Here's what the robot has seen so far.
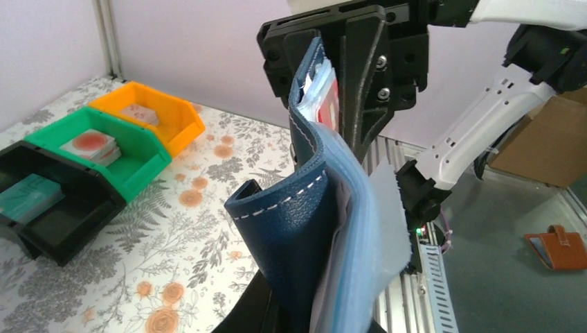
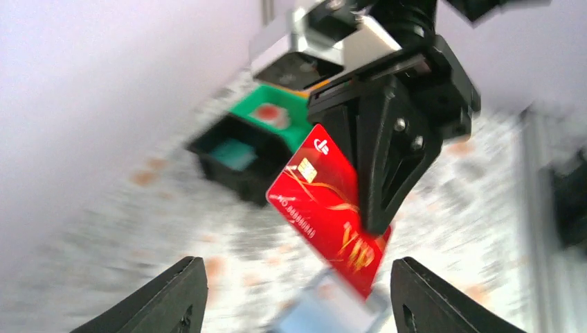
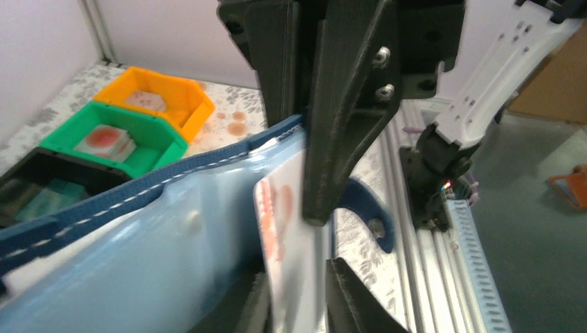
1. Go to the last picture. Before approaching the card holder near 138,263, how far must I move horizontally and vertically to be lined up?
3.3 cm left and 2.8 cm up to line up with the card holder near 138,263.
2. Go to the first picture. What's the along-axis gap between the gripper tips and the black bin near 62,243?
23.5 cm ahead.
